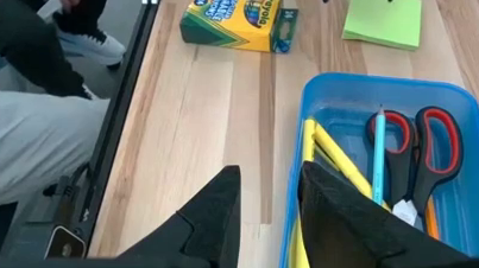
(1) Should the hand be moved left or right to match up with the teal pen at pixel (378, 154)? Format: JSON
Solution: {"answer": "right"}
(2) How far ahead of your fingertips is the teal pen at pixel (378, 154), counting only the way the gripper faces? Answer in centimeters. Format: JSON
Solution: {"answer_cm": 18.2}
